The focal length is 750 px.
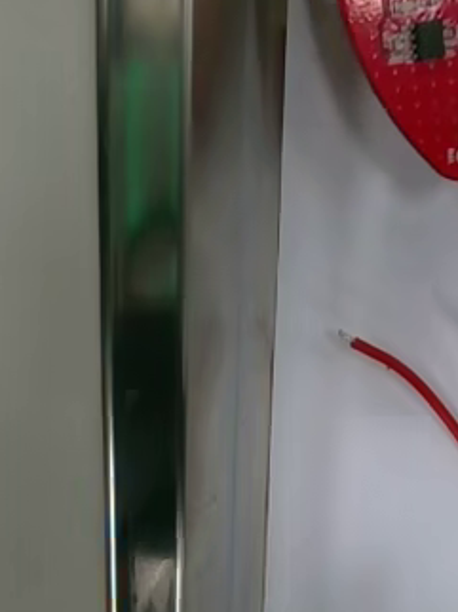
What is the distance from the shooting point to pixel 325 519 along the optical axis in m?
0.135

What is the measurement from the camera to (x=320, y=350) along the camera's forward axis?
126 millimetres

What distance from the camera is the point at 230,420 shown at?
0.116 m

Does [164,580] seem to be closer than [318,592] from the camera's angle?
Yes

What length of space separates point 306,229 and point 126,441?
4.4 cm

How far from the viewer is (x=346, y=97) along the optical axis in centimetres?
11.4

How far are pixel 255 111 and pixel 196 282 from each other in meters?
0.027

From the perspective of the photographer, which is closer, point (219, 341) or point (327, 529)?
point (219, 341)

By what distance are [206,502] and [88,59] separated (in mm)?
71

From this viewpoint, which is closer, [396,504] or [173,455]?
[173,455]

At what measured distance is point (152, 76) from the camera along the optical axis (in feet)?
0.291

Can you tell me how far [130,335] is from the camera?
9.8cm

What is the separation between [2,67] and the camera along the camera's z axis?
0.401ft

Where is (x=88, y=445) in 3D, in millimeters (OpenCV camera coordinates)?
(-26, 26, 141)

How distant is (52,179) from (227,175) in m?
0.039

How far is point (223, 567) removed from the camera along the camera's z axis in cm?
12.1

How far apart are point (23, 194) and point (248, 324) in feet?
0.147

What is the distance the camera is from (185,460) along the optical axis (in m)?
0.104

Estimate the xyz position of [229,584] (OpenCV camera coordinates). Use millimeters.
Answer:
(0, 46, 125)

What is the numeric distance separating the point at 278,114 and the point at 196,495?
5.8cm

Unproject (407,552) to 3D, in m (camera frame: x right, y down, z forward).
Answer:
(0.032, 0.045, 0.135)
